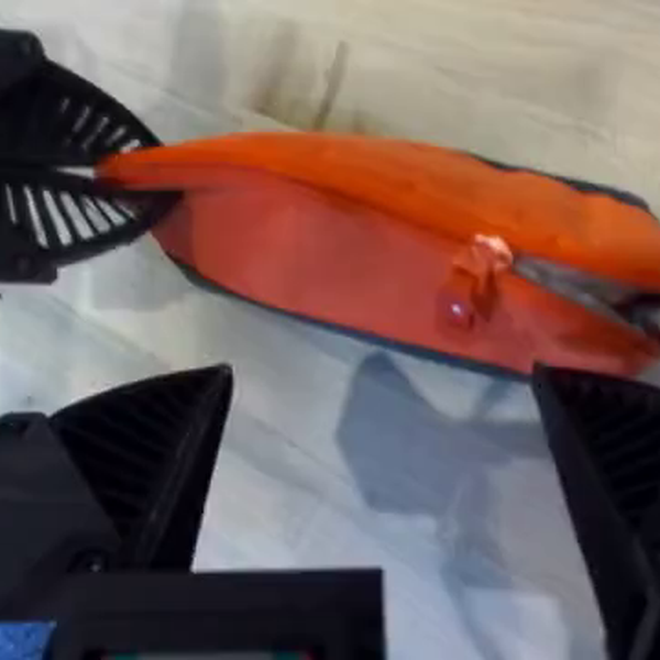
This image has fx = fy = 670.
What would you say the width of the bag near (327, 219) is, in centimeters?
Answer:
I'd estimate 7.5 cm.
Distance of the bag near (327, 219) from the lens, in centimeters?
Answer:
22.6 cm, roughly.
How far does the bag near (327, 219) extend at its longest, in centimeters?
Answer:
Best guess, 19.9 cm.
